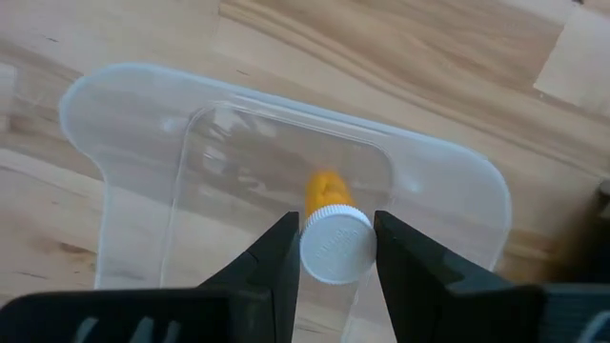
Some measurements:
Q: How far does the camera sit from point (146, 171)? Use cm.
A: About 17.1 centimeters.
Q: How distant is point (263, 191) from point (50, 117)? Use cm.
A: About 12.0 centimeters.
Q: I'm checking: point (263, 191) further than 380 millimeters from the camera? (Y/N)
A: N.
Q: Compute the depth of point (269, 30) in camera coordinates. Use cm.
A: About 15.7 centimeters.
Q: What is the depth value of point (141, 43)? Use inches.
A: About 6.2 inches.
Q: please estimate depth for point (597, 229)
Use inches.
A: About 7.4 inches.
